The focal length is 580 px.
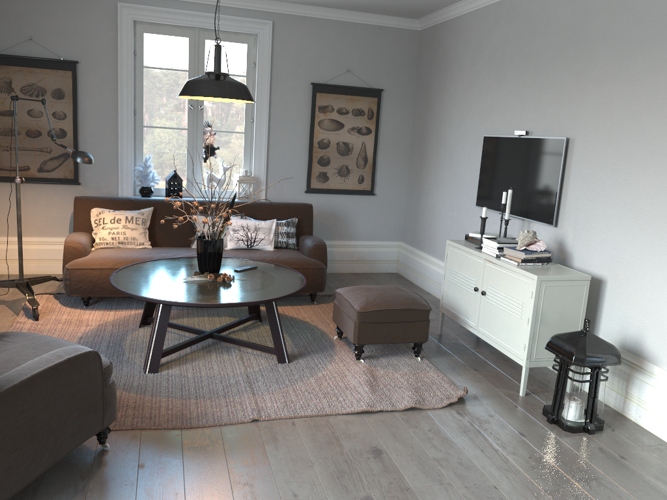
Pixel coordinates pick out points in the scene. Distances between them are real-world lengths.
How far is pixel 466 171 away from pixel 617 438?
2.75m

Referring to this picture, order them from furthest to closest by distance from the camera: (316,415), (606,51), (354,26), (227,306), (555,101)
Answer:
1. (354,26)
2. (555,101)
3. (606,51)
4. (227,306)
5. (316,415)

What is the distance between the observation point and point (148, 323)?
4300mm

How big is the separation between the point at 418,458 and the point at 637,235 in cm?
181

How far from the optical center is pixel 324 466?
8.64ft

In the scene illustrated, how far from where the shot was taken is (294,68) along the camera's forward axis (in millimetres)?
5877

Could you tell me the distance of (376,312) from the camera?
3756 millimetres

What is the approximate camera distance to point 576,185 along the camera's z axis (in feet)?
12.5

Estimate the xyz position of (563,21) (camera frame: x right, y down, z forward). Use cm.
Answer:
(157, -154, 396)

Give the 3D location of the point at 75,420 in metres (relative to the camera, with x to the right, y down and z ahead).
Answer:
(-1.05, 0.71, 2.36)

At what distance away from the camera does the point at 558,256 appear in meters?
3.98

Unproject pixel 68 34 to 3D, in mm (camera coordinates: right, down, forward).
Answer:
(-2412, -1933, 5261)

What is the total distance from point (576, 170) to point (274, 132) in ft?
10.3

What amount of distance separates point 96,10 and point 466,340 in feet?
14.4

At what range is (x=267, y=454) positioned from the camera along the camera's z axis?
2702 mm

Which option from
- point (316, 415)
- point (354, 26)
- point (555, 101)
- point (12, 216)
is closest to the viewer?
point (316, 415)

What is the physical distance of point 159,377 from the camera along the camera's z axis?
3.42 meters

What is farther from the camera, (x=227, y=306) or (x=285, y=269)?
(x=285, y=269)

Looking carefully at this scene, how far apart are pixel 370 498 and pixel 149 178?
4081mm

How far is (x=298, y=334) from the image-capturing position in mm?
4309

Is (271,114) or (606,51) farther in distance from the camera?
(271,114)

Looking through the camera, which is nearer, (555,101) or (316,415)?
(316,415)

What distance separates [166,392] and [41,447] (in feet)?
3.39
